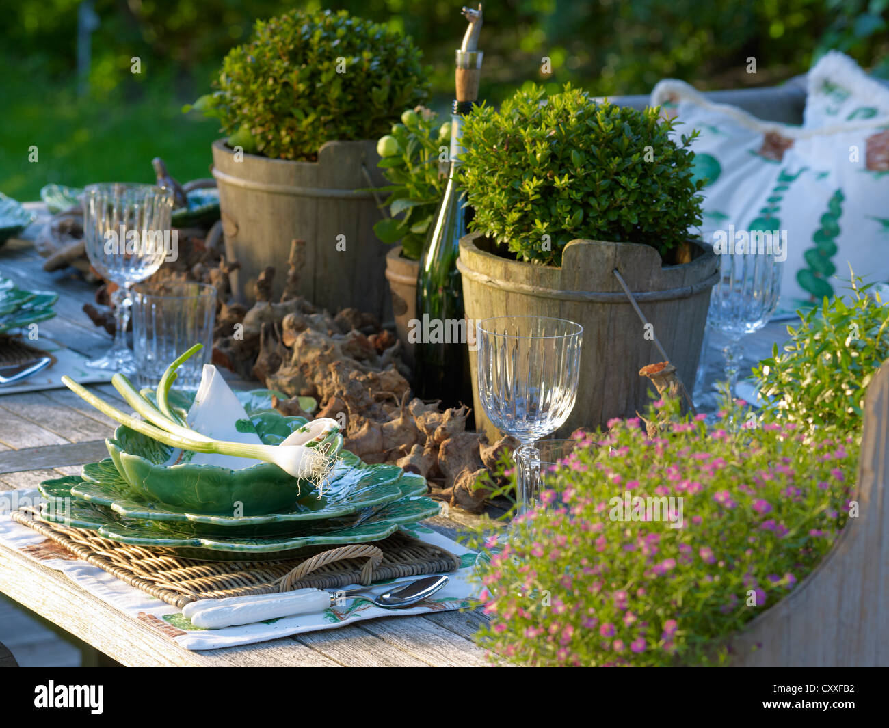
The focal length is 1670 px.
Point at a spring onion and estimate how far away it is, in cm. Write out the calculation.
Location: (187, 438)
Edge pixels: (61, 379), (331, 462)
Span in pixels = sqrt((331 - 61)**2 + (462 - 379)**2) = 282 px
Physical span ~ 23.3 cm
Distance = focal length * physical span / span in pixels = 1670 * 23.3 / 282 = 138.0 cm
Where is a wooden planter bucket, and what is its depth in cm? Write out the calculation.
Location: (596, 314)
Edge pixels: (463, 292), (703, 334)
Span in pixels = sqrt((703 - 463)**2 + (334 - 292)**2) = 244 px
Physical span ~ 23.4 cm
Distance = focal length * physical span / span in pixels = 1670 * 23.4 / 244 = 160.2 cm
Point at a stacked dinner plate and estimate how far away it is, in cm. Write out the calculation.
Location: (234, 497)
Edge pixels: (43, 494), (438, 505)
Span in pixels = sqrt((438 - 43)**2 + (505 - 494)**2) = 395 px
Physical span ~ 32.6 cm
Distance = focal length * physical span / span in pixels = 1670 * 32.6 / 395 = 137.8 cm
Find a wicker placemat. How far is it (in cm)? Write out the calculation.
Location: (245, 576)
Edge pixels: (14, 519), (455, 569)
Span in pixels = sqrt((455 - 14)**2 + (569 - 519)**2) = 444 px
Physical span ~ 36.4 cm
Distance = focal length * physical span / span in pixels = 1670 * 36.4 / 444 = 136.9 cm
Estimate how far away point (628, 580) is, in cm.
111.0
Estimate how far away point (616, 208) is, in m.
1.61
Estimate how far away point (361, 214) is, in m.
2.12
